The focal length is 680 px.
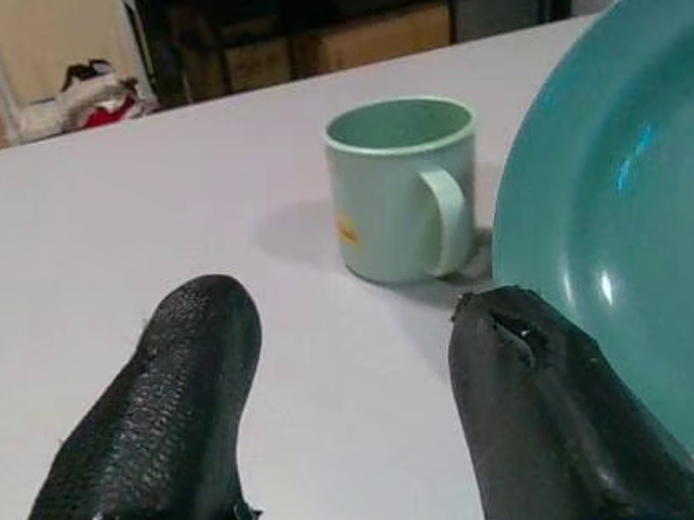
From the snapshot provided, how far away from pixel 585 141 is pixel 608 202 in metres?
0.023

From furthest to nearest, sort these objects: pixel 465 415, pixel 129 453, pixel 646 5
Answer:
1. pixel 646 5
2. pixel 465 415
3. pixel 129 453

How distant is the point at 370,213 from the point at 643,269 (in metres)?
0.146

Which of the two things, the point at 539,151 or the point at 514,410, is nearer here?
the point at 514,410

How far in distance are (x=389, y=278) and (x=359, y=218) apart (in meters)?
0.037

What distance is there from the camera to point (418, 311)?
345 millimetres

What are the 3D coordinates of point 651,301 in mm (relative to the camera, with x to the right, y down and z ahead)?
(98, 13, 225)

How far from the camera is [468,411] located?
0.089m

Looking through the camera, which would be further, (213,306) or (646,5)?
(646,5)

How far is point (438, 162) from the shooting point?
317 mm

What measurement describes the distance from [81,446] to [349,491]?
0.643ft

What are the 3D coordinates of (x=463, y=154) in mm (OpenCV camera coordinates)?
(55, -51, 328)

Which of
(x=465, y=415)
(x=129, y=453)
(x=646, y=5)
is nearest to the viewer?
(x=129, y=453)

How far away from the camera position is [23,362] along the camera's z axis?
346mm

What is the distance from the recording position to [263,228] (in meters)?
0.442

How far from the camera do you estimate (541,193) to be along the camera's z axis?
0.249 metres

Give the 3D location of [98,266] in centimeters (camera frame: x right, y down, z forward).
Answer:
(-16.2, 0.4, 42.7)

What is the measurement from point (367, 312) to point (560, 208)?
13.0 cm

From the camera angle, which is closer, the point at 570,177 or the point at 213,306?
the point at 213,306

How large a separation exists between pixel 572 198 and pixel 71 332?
0.882ft

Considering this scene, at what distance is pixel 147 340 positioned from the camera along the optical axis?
76mm

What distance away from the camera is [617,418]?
68mm

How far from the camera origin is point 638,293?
229 mm
